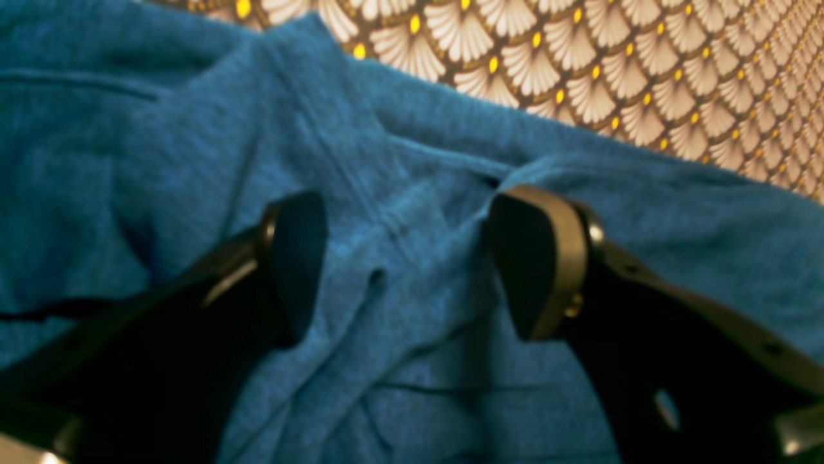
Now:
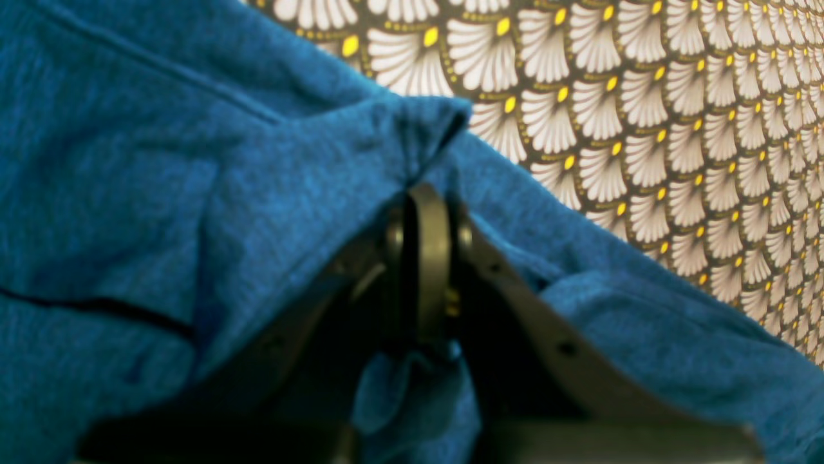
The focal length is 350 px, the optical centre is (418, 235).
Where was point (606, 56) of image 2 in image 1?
out of view
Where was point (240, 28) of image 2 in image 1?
[124, 20]
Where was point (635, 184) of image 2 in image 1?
[563, 69]
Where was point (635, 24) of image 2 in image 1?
out of view
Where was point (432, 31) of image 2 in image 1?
out of view
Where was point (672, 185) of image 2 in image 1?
[602, 61]
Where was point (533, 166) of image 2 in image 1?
[453, 78]
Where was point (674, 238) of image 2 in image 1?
[622, 112]
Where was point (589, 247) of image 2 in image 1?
[538, 137]
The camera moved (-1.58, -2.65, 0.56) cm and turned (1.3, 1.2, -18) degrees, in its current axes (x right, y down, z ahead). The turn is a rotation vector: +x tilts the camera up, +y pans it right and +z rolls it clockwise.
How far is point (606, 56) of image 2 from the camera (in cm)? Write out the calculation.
Match in image 1: out of view, so can't triangulate
Estimated depth ~ 14.6 cm
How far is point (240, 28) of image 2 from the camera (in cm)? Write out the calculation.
Match in image 1: (124, 20)
Lens distortion: small
Corrected for the turn = (124, 20) rotated by (-1.3, -1.2, 18) degrees = (197, -53)
Shift in y = -53 - 28 = -81 px
Pixels from centre = -53 - 235 = -288 px
Depth = (focal length * move down - pixels from centre * move ahead) / shift = (350 * (-2.65) - (-288) * 0.56) / (-81) = (-927.5 - (-161.28)) / (-81) = -766.22 / (-81) = 9.5 cm
